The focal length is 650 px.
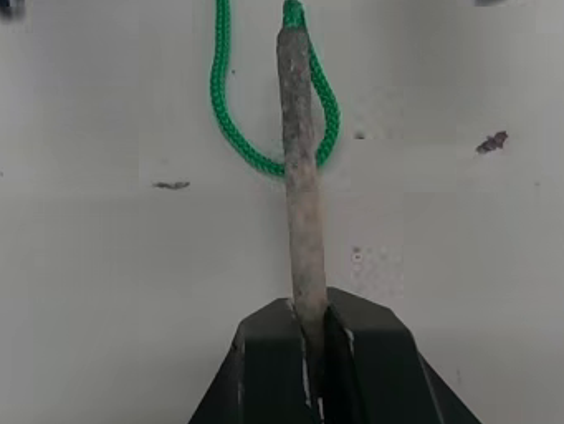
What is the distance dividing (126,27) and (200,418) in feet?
0.269

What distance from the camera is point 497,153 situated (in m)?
0.126

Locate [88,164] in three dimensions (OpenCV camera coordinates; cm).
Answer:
(-3.4, -0.8, 11.4)

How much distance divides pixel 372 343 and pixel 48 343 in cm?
5.5

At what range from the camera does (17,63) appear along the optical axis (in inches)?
4.66

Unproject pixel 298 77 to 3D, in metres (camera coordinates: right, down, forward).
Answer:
(0.003, -0.023, 0.113)

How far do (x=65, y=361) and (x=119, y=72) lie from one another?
2.12 inches

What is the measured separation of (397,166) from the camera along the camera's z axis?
0.398 feet

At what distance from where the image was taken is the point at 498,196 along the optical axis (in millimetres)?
123

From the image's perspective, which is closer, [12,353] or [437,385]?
[437,385]

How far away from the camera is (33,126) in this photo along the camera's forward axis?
0.115 m

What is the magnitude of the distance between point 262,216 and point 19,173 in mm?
43

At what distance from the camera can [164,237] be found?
0.111m

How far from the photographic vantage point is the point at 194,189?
11.5 centimetres

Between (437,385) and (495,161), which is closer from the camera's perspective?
(437,385)

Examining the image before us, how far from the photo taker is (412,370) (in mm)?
71

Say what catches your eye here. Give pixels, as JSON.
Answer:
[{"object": "thin green lace", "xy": [331, 125]}]

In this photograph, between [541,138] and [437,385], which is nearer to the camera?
[437,385]
